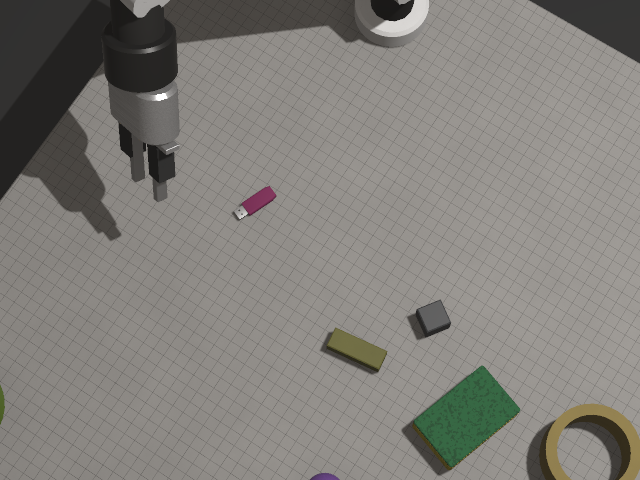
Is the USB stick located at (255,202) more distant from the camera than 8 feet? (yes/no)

No.

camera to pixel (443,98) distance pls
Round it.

5 feet.

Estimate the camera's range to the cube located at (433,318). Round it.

5 feet.

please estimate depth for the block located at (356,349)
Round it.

5 feet.

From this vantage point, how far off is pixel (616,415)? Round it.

5 feet.

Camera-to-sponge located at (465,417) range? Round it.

5 feet.

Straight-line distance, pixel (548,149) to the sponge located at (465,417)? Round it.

1 foot.

